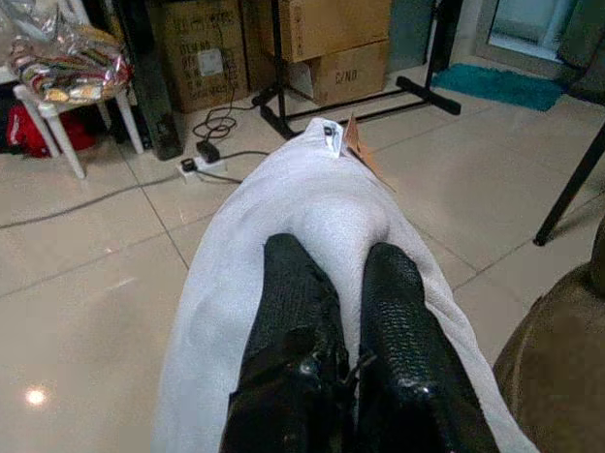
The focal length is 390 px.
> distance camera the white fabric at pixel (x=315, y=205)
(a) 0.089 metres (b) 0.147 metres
(a) 0.089 metres
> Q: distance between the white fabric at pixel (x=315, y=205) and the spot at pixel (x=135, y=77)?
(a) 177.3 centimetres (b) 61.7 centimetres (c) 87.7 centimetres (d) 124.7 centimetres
(d) 124.7 centimetres
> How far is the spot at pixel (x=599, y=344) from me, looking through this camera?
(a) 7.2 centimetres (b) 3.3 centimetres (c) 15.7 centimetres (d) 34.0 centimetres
(d) 34.0 centimetres
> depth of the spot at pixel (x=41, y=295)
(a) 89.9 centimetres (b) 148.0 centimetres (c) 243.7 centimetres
(a) 89.9 centimetres
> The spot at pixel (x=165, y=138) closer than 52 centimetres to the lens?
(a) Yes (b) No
(b) No
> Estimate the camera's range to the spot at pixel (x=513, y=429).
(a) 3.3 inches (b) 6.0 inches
(a) 3.3 inches
